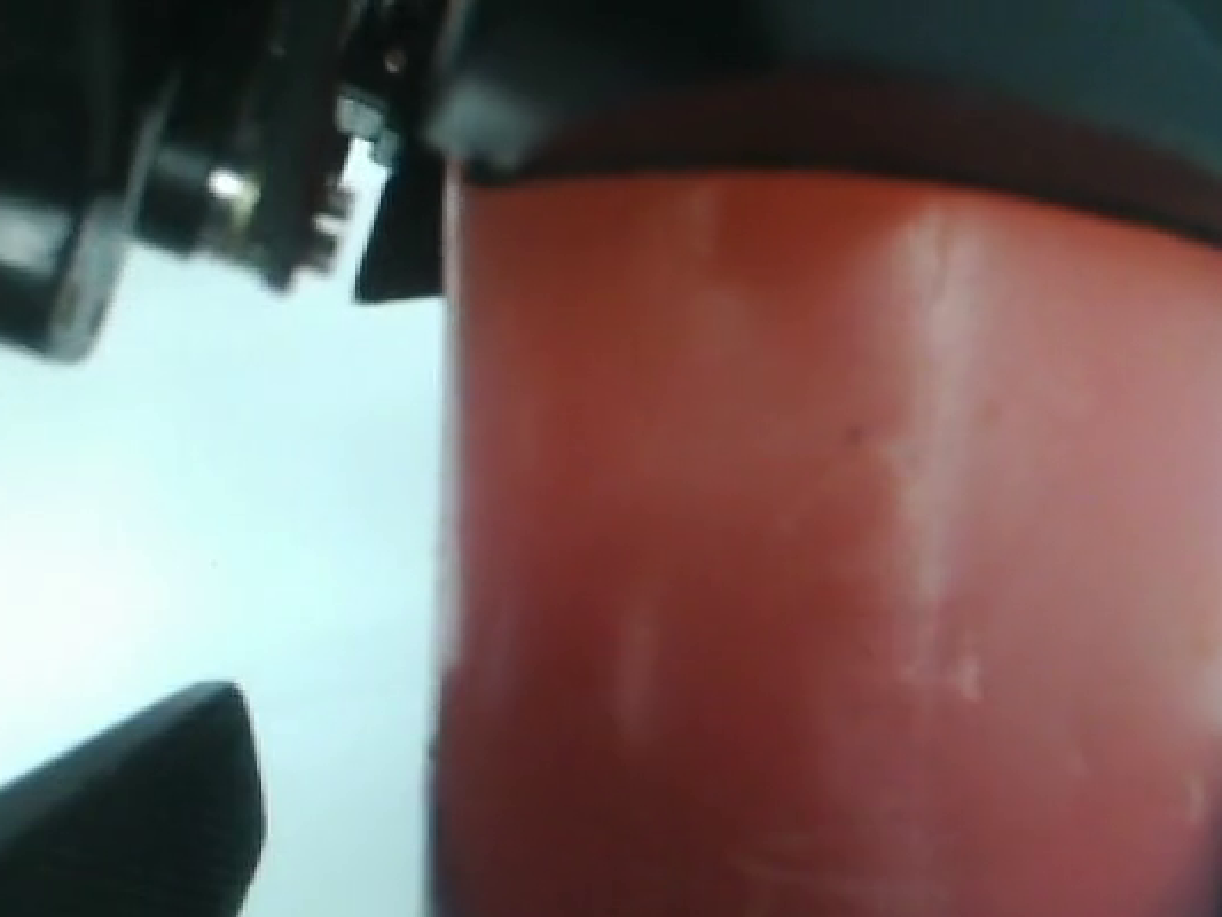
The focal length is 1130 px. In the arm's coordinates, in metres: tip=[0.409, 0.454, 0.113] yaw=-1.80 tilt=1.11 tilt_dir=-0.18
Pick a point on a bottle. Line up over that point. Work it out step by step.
Bottle: pixel (867, 617)
Where the gripper would land: (716, 820)
Gap right in the image ≈ 0.013 m
Gap up in the image ≈ -0.013 m, ignoring height (the point only appears above the landing spot because of the viewpoint)
Image right, in the arm's axes = (cos(yaw), sin(yaw)) = (cos(-1.80), sin(-1.80)) = (-0.227, -0.974)
Image up, in the arm's axes = (-sin(yaw), cos(yaw)) = (0.974, -0.227)
Move = gap right × image right + gap up × image up = 0.013 × (-0.227, -0.974) + (-0.013) × (0.974, -0.227) = (-0.016, -0.010) m
Goal = tip + move = (0.409, 0.454) + (-0.016, -0.010) = (0.393, 0.444) m
Distance to move = √((-0.016)² + (-0.010)²) = 0.019 m
Lined up before the move (within 0.02 m)? 0.019 < 0.02, so yes
